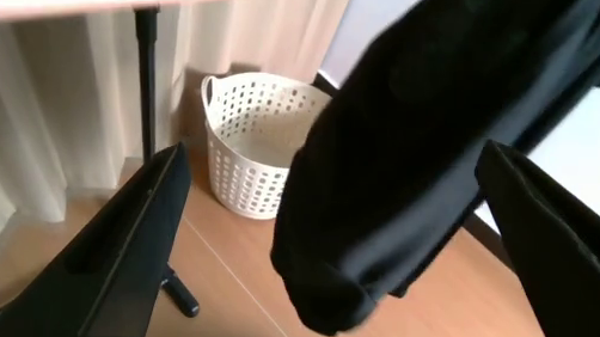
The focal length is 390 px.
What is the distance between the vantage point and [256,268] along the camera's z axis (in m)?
1.155

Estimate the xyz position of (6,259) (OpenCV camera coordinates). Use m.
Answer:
(-0.738, 0.230, 0.974)

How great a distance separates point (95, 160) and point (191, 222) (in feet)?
1.055

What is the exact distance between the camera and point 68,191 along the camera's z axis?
110.4cm

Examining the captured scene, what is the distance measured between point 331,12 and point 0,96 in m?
1.059

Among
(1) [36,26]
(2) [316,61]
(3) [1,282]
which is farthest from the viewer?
(2) [316,61]

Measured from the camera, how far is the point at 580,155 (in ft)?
3.608

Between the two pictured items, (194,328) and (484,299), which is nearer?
(194,328)

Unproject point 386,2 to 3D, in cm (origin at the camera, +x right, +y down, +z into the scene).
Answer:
(29.9, -57.3, 133.0)

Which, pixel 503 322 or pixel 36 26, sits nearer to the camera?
pixel 36 26

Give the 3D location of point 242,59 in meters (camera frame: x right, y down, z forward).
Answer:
(-0.186, -0.350, 1.242)

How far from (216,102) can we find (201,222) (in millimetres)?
371

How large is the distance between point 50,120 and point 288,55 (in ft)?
2.657

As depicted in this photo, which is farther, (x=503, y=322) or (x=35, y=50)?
(x=503, y=322)

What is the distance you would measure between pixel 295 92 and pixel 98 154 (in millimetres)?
615

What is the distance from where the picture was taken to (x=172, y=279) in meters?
1.039

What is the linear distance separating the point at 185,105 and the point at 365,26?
72.7 cm

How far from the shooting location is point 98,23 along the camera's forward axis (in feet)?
2.558

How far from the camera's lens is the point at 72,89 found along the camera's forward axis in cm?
83.3

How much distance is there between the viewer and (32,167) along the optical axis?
34.29 inches

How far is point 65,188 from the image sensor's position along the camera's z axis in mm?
1080

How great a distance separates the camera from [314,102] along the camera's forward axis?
1.277 meters

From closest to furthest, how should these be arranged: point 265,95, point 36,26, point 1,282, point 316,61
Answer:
point 36,26 < point 1,282 < point 265,95 < point 316,61
